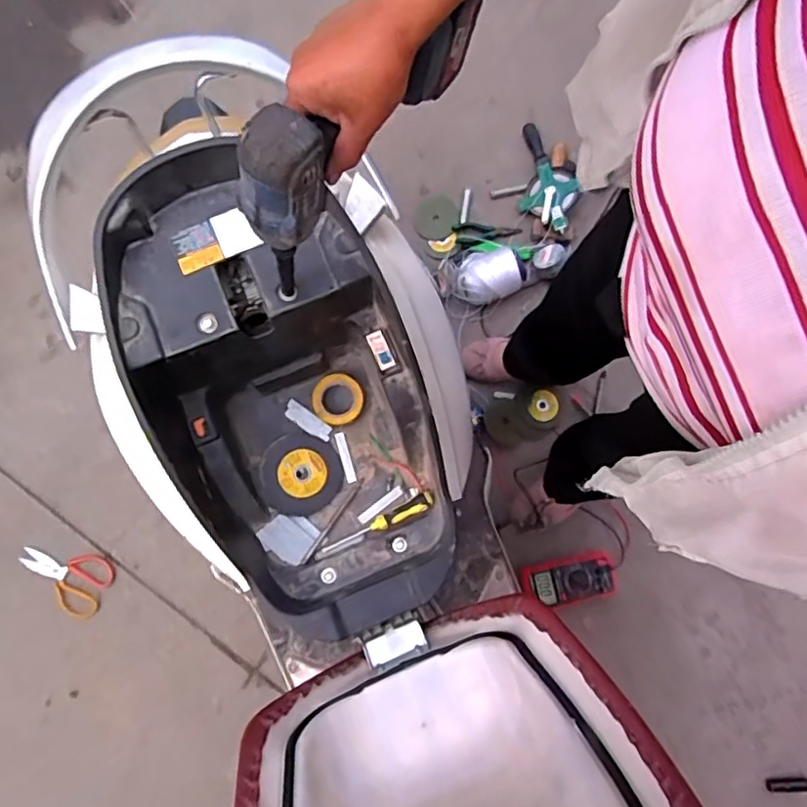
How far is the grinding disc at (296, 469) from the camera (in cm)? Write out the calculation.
Opposite edges: (258, 474), (343, 474)
Physical span ≈ 11.0 cm
Span in pixels = 343 − 258 = 85 px
Focal length ≈ 610 px
Distance from the camera = focal length × physical span / span in pixels = 610 × 11.0 / 85 = 78.9 cm
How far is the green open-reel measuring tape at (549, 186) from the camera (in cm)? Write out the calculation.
Opposite edges: (528, 123), (563, 235)
Physical span ≈ 26.8 cm
Span in pixels = √((563 − 528)² + (235 − 123)²) = 117 px
Distance from the camera = focal length × physical span / span in pixels = 610 × 26.8 / 117 = 139.7 cm
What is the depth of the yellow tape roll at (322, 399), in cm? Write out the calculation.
Opposite edges: (338, 372), (338, 427)
Physical span ≈ 7.5 cm
Span in pixels = 427 − 372 = 55 px
Distance from the camera = focal length × physical span / span in pixels = 610 × 7.5 / 55 = 83.2 cm
